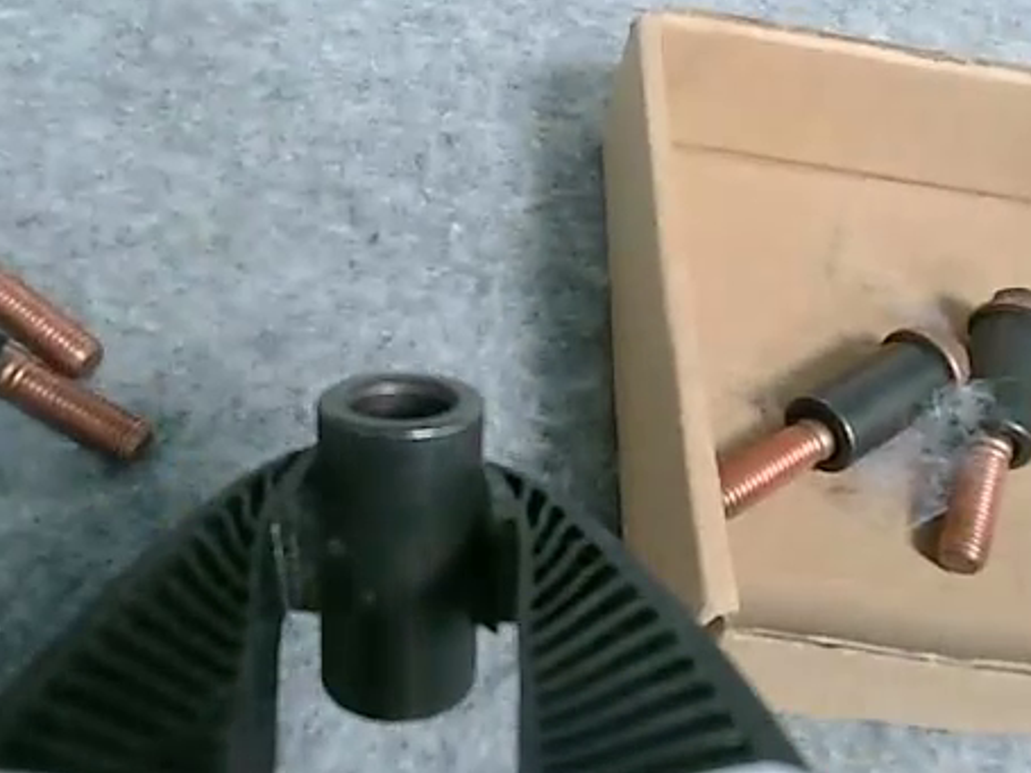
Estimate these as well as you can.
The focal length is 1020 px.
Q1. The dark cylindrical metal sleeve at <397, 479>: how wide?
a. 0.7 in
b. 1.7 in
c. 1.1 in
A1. a

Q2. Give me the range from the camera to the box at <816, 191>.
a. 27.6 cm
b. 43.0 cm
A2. a

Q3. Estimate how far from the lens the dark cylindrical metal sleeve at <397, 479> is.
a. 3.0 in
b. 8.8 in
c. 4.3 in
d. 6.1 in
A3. c

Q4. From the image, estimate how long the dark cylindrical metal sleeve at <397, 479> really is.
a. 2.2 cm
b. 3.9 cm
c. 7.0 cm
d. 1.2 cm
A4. b

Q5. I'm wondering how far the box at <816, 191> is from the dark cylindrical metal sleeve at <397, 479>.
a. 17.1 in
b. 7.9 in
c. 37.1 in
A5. b

